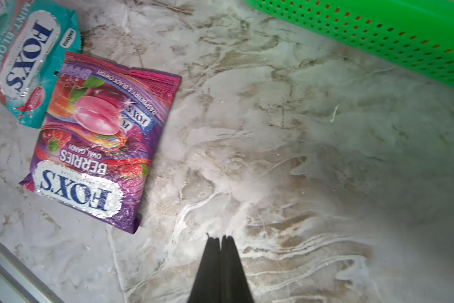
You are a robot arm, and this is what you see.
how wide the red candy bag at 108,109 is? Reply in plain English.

The red candy bag at 108,109 is roughly 122 mm across.

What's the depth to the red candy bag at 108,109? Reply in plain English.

The range from the camera to the red candy bag at 108,109 is 200 mm.

